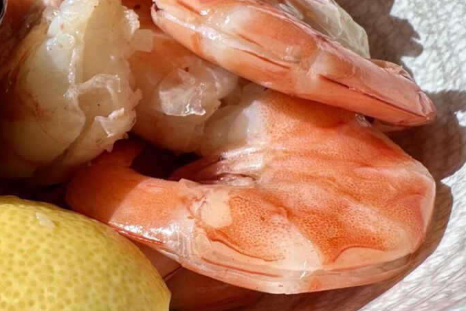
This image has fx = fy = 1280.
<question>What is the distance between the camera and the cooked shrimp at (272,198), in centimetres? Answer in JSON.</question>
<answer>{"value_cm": 19.7}</answer>
